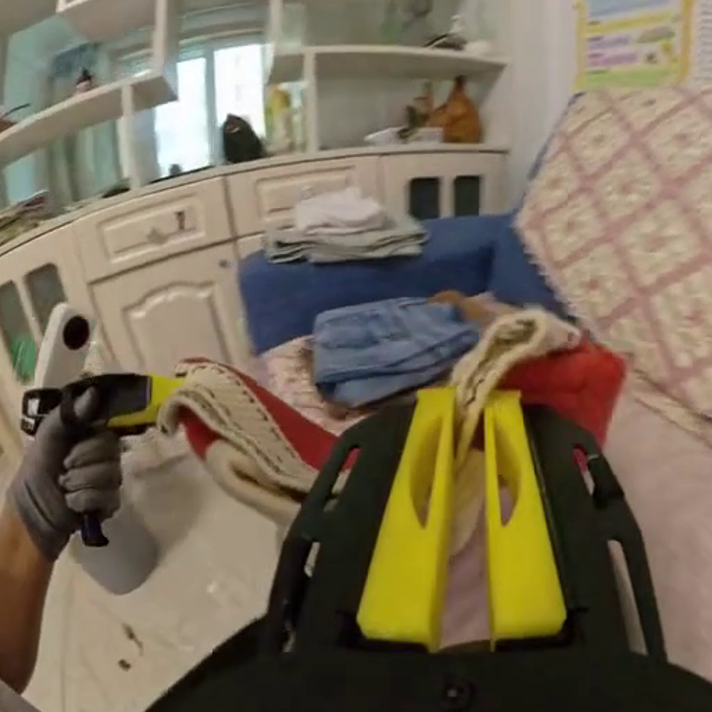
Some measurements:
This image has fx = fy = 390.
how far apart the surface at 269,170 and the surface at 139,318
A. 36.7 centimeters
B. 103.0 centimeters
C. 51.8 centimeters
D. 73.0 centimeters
C
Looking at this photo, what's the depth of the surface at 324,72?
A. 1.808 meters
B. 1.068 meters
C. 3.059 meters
B
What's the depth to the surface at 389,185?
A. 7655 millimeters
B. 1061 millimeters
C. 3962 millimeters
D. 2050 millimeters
B
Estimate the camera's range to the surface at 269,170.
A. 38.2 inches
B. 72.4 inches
A
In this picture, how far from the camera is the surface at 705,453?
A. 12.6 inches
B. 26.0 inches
A
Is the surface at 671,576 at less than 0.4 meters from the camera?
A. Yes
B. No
A
